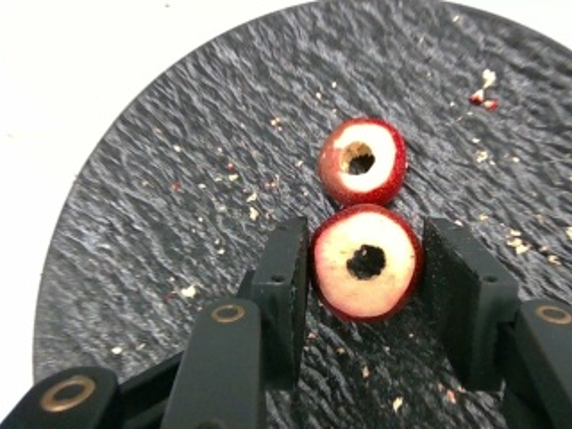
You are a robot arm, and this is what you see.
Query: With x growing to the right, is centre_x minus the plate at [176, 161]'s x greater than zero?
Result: yes
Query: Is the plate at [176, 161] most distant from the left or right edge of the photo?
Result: right
